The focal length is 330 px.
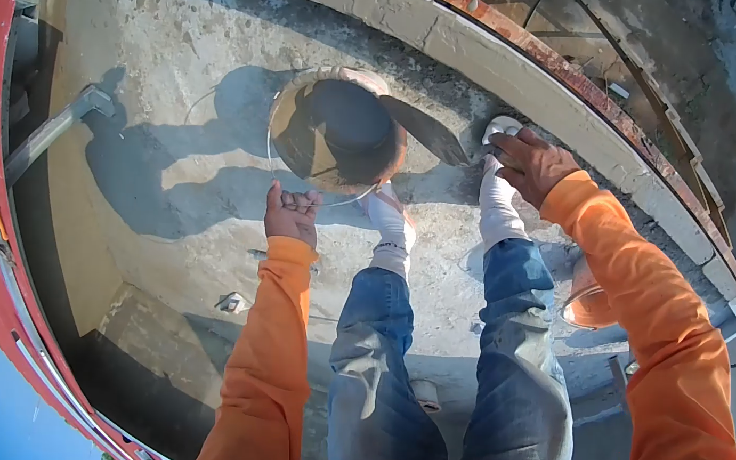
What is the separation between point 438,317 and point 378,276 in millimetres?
676

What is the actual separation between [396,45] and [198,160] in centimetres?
70.7

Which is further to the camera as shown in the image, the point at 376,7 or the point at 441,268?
the point at 441,268

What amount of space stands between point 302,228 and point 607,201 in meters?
0.401

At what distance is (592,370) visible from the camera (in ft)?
4.540

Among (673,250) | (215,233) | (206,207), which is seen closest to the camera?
(673,250)

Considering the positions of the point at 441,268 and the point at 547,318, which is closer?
the point at 547,318

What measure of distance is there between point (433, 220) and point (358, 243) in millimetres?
253

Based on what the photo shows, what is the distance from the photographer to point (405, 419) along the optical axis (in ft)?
1.401

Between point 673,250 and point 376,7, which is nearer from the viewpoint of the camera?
point 376,7

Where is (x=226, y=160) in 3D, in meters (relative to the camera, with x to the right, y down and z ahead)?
(-0.423, -0.197, 0.892)

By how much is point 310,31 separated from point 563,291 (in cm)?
106.9

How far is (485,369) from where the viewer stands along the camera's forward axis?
0.437 m

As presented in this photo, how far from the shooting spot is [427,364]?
5.280 ft

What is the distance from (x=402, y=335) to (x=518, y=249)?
259 millimetres

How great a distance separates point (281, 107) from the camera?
544mm

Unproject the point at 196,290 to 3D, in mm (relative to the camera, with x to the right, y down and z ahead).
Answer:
(-1007, 355, 1700)

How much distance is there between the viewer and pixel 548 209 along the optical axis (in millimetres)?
314

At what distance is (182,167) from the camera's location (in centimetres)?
96.1

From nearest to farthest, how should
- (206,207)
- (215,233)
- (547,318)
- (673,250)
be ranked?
(547,318)
(673,250)
(206,207)
(215,233)

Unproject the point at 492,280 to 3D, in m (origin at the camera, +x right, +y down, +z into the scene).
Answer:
(0.215, 0.090, 0.537)

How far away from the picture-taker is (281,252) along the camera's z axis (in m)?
0.417

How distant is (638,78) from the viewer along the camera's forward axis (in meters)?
1.375
